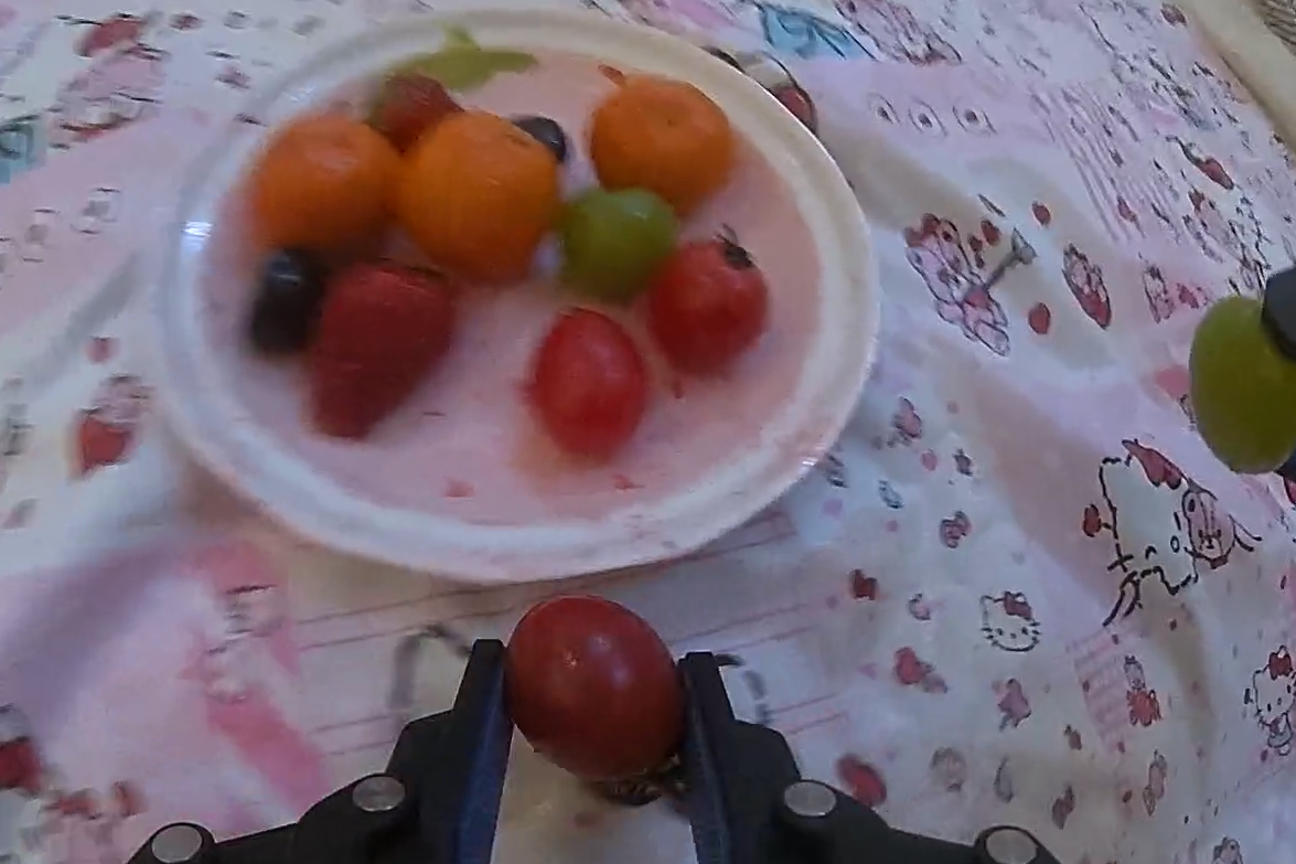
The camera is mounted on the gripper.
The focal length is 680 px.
**Question:** If this photo were mirrored by mistake, on which side of the green grape located at (x=614, y=233) would the strawberry located at (x=387, y=318) appear, right or left?
**Answer:** Right.

**Question:** From the camera's viewpoint, would 'go left of the strawberry located at (x=387, y=318)' be a good hint for finding the green grape located at (x=614, y=233)?
**Answer:** No.

